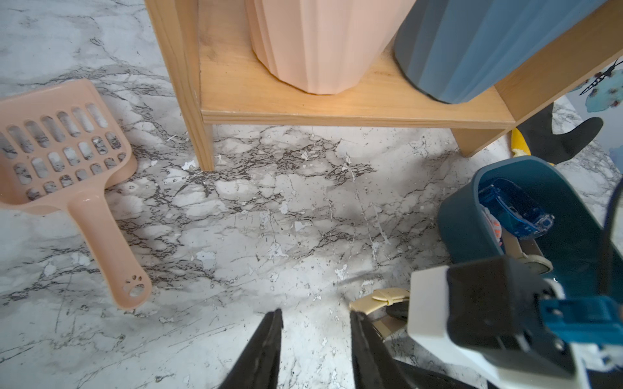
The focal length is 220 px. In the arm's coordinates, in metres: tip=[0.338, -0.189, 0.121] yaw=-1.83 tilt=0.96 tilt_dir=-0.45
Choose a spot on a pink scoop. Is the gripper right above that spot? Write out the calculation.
Pink scoop: pixel (67, 151)
Spot straight below the gripper: (281, 318)
Gap right in the picture ≈ -0.191 m
Gap up in the picture ≈ 0.120 m
Picture right, in the arm's axes = (cos(yaw), sin(yaw)) = (cos(-1.83), sin(-1.83)) = (-0.256, -0.967)
Picture up, in the arm's axes = (-sin(yaw), cos(yaw)) = (0.967, -0.256)
Move = gap right × picture right + gap up × picture up = -0.191 × (-0.256, -0.967) + 0.120 × (0.967, -0.256) = (0.165, 0.154) m
New position = tip + move = (0.338, -0.189) + (0.165, 0.154) = (0.503, -0.035) m
Length of the move = √(0.165² + 0.154²) = 0.226 m
Lined up (within 0.02 m)? 0.226 ≥ 0.02, so no
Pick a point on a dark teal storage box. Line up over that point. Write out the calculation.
Dark teal storage box: pixel (458, 215)
Spot straight below the gripper: (281, 318)
Gap right in the picture ≈ 0.176 m
Gap up in the picture ≈ 0.091 m
Picture right, in the arm's axes = (cos(yaw), sin(yaw)) = (cos(-1.83), sin(-1.83)) = (-0.256, -0.967)
Picture up, in the arm's axes = (-sin(yaw), cos(yaw)) = (0.967, -0.256)
Move = gap right × picture right + gap up × picture up = 0.176 × (-0.256, -0.967) + 0.091 × (0.967, -0.256) = (0.043, -0.193) m
New position = tip + move = (0.338, -0.189) + (0.043, -0.193) = (0.381, -0.382) m
Length of the move = √(0.043² + (-0.193)²) = 0.198 m
Already lined up (within 0.02 m)? 0.198 ≥ 0.02, so no
